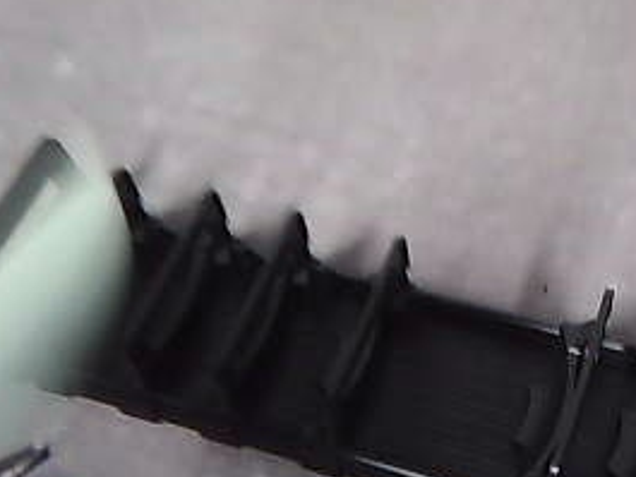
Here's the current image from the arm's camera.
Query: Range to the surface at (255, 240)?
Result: About 671 millimeters.
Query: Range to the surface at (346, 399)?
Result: About 573 millimeters.
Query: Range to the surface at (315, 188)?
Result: About 686 millimeters.
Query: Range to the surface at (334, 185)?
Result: About 684 millimeters.
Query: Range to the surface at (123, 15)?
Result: About 797 millimeters.
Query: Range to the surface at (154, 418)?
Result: About 612 millimeters.
